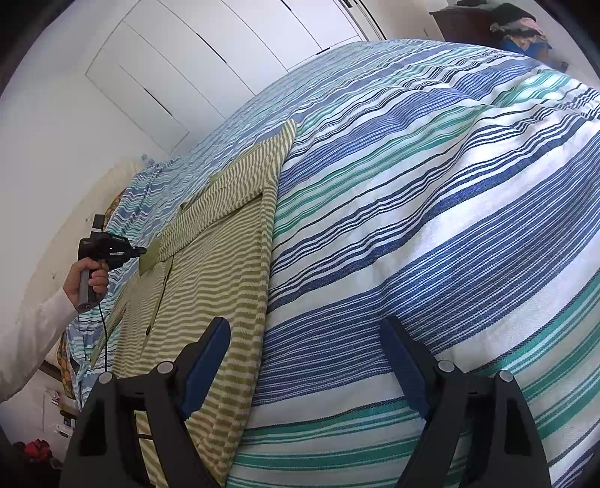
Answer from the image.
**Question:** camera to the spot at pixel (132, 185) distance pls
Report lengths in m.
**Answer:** About 1.136 m.

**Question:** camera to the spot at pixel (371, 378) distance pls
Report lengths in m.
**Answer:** About 0.088 m.

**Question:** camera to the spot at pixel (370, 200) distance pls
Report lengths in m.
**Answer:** About 0.156 m.

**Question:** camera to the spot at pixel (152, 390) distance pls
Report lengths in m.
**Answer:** About 0.054 m.

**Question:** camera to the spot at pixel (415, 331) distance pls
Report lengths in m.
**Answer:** About 0.089 m.

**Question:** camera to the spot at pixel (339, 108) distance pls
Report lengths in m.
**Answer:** About 0.293 m.

